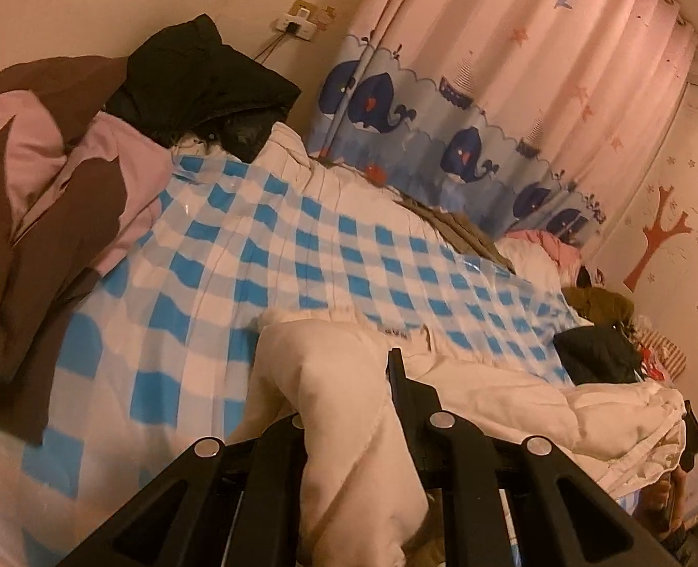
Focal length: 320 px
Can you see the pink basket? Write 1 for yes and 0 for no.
0
How far is the black jacket @ column 204, row 80 located from pixel column 254, row 19?
approx. 52.2 centimeters
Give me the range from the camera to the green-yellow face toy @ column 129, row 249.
I can't see the green-yellow face toy here.
Is there a whale-print curtain in view? Write 1 for yes and 0 for no.
1
At which pixel can you see the blue-and-white checked sheet, and how far away, in cm?
column 276, row 251, 60.8 centimeters
Estimate, in the real 3D scene, the distance from pixel column 287, row 96 to pixel column 484, row 179.
approx. 82.6 centimeters
